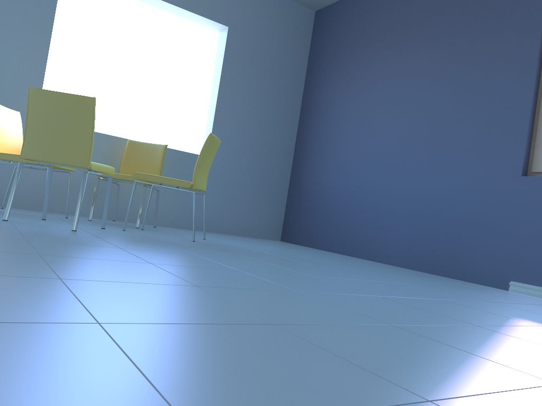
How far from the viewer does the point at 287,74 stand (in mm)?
4895

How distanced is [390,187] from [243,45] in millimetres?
2054

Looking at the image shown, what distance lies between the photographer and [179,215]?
4334mm

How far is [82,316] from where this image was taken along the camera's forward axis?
2.63 ft

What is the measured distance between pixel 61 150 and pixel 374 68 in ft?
9.15

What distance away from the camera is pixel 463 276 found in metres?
3.14

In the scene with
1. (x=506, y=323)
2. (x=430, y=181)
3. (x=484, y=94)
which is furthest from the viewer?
(x=430, y=181)

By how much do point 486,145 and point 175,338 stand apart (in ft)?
9.60

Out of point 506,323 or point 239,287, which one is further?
point 506,323

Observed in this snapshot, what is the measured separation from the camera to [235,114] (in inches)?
181

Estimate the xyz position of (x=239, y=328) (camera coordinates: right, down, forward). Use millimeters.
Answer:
(-60, 238, 888)

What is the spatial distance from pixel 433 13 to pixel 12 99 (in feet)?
10.9

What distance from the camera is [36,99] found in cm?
241

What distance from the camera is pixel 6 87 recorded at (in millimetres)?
3532

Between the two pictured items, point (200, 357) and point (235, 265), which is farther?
point (235, 265)

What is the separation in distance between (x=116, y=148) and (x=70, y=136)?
1584mm

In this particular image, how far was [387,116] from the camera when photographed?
393 cm

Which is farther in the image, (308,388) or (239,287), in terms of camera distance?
(239,287)

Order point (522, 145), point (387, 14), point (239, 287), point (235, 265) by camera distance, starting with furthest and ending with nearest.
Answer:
point (387, 14)
point (522, 145)
point (235, 265)
point (239, 287)

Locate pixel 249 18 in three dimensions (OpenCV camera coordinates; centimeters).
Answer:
(-22, -182, 462)

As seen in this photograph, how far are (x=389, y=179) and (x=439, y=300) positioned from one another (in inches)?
82.1

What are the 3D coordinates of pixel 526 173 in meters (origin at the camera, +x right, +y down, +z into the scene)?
(1.60, -0.19, 2.94)

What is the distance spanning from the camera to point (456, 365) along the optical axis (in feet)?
2.83
